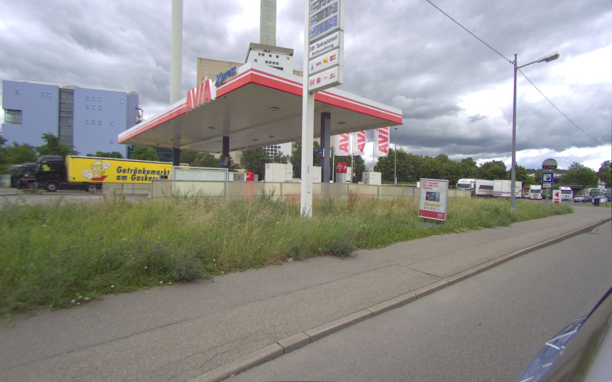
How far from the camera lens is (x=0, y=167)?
251 feet

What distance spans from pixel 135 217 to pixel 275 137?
19.4 meters

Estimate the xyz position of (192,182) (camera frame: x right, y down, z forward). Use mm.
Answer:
(-3768, -151, 10875)

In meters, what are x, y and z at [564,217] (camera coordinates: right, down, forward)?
(13.78, 1.54, 16.63)

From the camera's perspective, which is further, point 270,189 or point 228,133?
point 228,133

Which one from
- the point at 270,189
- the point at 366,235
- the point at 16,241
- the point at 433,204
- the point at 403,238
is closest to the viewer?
the point at 16,241

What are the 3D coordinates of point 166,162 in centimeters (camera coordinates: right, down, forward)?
(-1813, -319, 4246)

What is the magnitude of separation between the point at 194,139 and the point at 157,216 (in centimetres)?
2063

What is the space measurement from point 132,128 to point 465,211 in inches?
959

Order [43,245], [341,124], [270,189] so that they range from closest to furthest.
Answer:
[43,245]
[270,189]
[341,124]

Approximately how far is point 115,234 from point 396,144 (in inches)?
1410

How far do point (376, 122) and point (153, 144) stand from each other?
2230cm

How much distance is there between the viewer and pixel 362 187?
16330 mm

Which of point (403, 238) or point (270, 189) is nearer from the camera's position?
point (403, 238)

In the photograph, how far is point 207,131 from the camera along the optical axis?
22.7 meters

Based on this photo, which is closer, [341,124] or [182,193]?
[182,193]

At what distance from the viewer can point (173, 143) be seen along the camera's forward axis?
29.5 m

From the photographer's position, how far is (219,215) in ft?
22.0

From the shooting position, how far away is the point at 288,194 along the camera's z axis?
1184 cm

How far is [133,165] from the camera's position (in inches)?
1566

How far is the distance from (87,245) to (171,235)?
1.26m

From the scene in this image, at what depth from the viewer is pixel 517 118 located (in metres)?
16.0

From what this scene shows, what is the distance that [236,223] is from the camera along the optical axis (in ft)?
24.0
